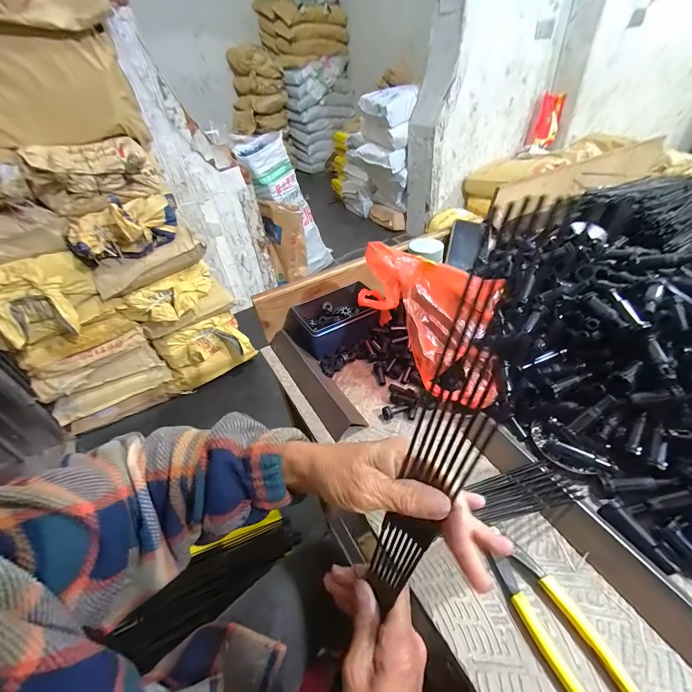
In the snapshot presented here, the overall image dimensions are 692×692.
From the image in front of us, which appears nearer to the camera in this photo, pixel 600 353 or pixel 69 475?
pixel 69 475

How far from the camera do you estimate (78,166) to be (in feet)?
3.994

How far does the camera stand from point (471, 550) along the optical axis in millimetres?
196

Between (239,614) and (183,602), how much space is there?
0.672 metres

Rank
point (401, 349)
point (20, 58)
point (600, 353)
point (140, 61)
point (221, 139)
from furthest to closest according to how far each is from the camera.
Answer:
point (221, 139), point (140, 61), point (20, 58), point (401, 349), point (600, 353)

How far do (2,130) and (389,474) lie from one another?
175.5cm

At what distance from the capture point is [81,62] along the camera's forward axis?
1.211m

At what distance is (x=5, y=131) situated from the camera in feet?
3.846

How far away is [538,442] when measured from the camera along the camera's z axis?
406 mm

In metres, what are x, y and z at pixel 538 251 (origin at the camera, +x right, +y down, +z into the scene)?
(0.326, -0.160, 0.565)

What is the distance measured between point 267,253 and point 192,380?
3.272ft

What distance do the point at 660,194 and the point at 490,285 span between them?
0.642 meters

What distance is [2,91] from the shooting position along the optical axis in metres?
1.071

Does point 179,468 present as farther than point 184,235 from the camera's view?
No

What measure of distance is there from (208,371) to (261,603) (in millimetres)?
1403

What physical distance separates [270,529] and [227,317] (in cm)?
104.6

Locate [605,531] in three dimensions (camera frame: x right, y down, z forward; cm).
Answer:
(24.7, 17.7, 31.7)

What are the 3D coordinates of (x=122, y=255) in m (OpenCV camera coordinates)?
(-0.888, -0.357, 1.323)

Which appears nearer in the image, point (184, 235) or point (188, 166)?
point (184, 235)

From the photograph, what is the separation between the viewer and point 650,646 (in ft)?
0.877

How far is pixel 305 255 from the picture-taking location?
7.348 feet

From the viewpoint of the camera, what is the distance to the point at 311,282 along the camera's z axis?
1.915 feet

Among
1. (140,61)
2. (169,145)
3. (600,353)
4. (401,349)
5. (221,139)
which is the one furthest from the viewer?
(221,139)
